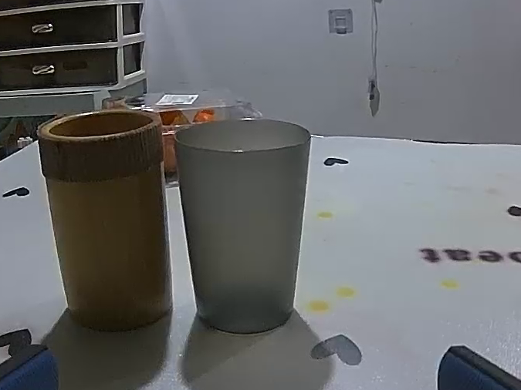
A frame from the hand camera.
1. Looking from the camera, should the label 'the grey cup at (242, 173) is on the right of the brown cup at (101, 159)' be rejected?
no
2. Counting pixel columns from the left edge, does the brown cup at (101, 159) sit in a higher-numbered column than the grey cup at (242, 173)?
no
